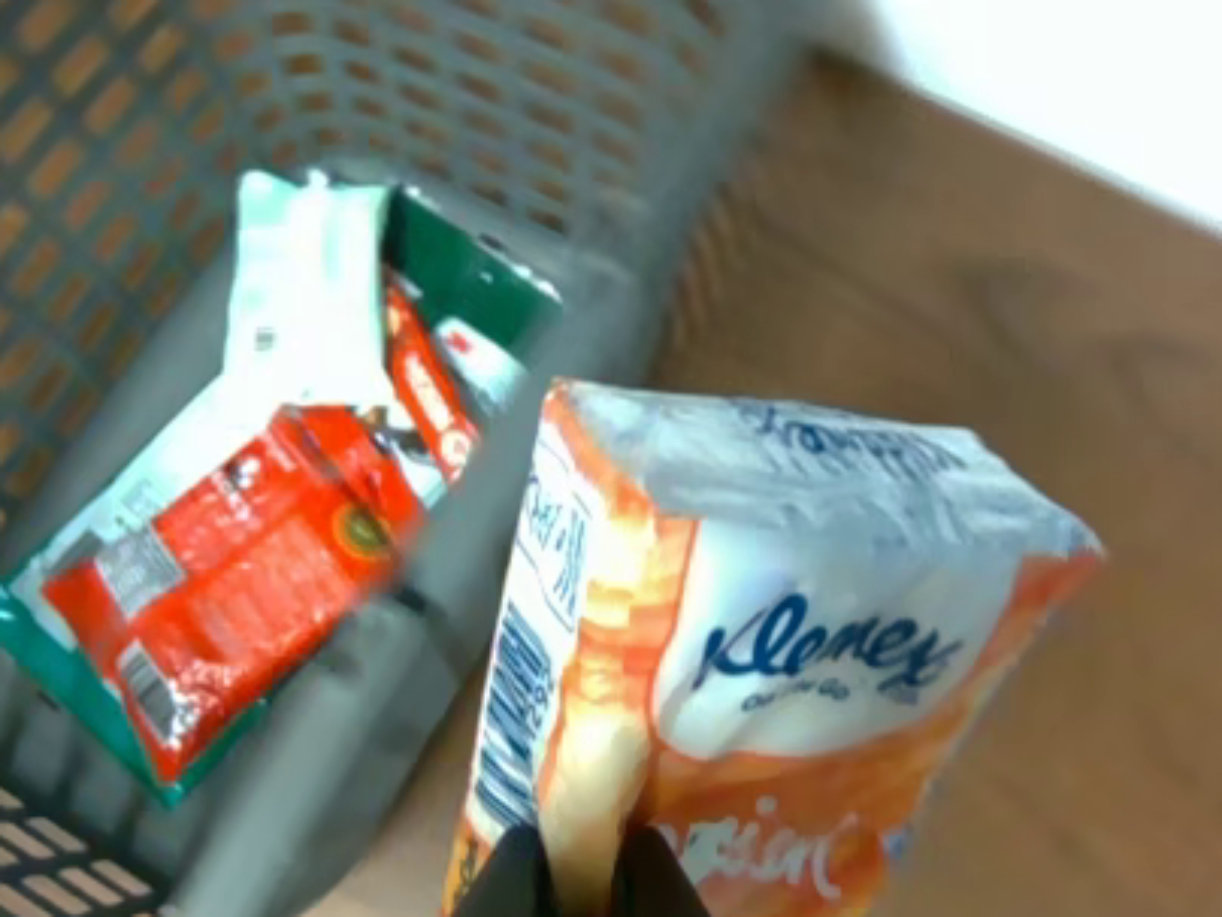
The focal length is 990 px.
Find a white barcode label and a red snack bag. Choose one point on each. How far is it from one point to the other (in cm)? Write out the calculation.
White barcode label: at (149, 688), depth ~ 42.1 cm
Red snack bag: at (210, 597), depth ~ 42.9 cm
Offset across the image ~ 4.5 cm
Depth offset = 42.9 - 42.1 = 0.8 cm
Distance = sqrt(offset across the image**2 + depth offset**2) = sqrt(4.5**2 + 0.8**2) = 4.6 cm
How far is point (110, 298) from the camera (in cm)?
46.3
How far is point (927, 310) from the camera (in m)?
0.532
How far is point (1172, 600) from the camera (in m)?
0.479
